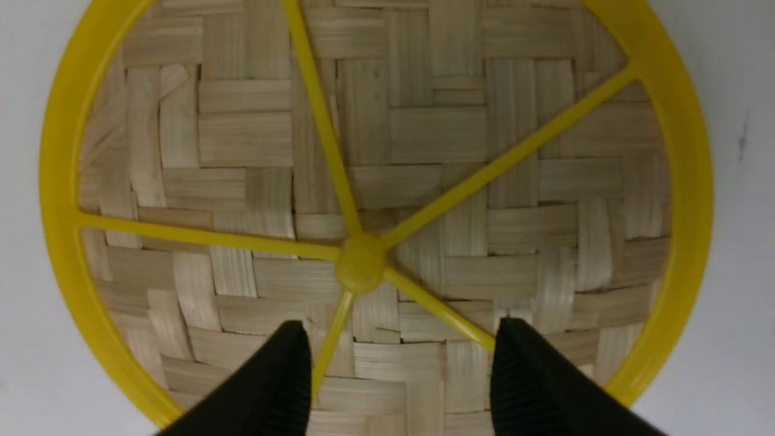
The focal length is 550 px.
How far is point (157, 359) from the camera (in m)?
0.200
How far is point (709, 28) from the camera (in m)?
0.187
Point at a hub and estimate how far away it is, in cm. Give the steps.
Location: (361, 262)
Edge pixels: (352, 291), (371, 235)
Apparent span = √((371 − 352)² + (291 − 235)²) = 59 px
Actual span ≈ 1.9 cm
Depth = focal length × actual span / apparent span = 550 × 1.9 / 59 = 17.7 cm
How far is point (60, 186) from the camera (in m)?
0.190
